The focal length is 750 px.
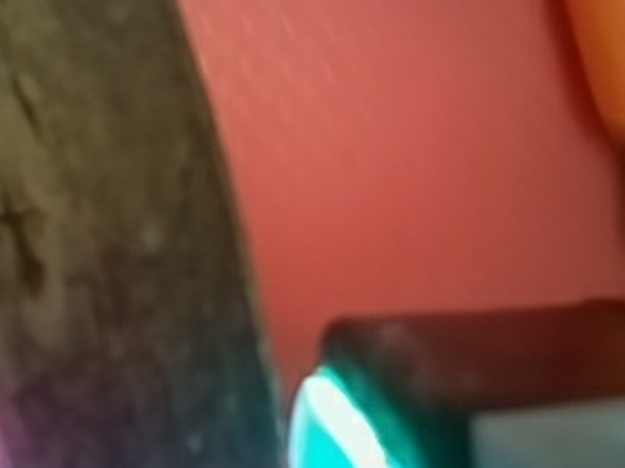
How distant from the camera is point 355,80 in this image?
21.4cm

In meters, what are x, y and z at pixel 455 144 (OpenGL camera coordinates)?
(0.041, 0.026, -0.223)

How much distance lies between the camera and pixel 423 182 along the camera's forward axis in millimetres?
223

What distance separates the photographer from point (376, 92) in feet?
0.709

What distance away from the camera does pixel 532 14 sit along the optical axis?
8.75 inches

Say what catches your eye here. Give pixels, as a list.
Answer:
- wood chip [64,264]

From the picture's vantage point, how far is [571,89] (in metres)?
0.228

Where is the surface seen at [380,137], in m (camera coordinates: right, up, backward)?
(0.020, 0.027, -0.219)

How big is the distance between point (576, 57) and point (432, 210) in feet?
0.197

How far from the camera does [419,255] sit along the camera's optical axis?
0.227m

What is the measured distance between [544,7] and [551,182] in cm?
5.0

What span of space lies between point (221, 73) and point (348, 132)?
0.130ft

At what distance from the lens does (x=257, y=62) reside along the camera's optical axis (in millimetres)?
208

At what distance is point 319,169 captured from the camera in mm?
216
